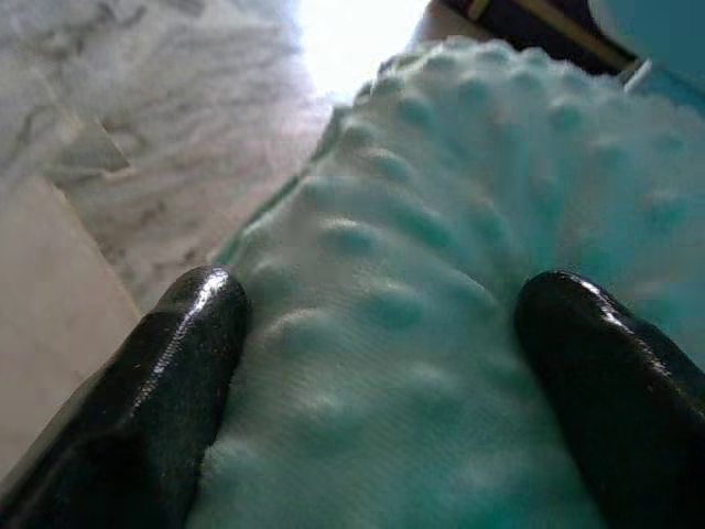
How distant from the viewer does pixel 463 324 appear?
0.090 metres

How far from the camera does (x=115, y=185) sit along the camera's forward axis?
636mm

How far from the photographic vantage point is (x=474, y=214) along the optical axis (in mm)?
108

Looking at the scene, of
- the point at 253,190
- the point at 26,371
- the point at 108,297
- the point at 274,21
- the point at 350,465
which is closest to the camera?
the point at 350,465

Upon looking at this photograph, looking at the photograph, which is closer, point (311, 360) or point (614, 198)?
point (311, 360)

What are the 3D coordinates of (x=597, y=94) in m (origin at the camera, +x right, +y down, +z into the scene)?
(0.076, -0.054, 0.142)

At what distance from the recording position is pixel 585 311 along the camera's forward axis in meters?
0.080

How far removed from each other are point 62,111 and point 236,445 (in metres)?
0.785

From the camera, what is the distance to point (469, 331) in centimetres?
9.0

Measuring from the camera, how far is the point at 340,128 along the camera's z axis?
0.416 feet

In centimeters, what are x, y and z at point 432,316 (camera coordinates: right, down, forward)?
(1.4, 1.0, 8.7)

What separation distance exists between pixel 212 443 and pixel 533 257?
0.080m

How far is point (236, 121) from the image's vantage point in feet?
2.686

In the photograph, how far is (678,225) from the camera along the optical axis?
107mm

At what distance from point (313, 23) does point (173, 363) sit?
1254 millimetres

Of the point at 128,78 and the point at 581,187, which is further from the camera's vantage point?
the point at 128,78

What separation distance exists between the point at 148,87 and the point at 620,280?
863mm

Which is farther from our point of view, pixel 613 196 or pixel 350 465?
pixel 613 196

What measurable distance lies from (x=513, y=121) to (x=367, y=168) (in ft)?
0.151

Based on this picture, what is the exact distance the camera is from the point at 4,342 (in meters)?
0.476

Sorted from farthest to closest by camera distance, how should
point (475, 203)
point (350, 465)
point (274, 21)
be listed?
point (274, 21) > point (475, 203) > point (350, 465)

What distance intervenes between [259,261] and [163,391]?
42 mm

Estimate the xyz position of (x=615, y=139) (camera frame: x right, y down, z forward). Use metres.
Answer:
(0.071, -0.034, 0.123)
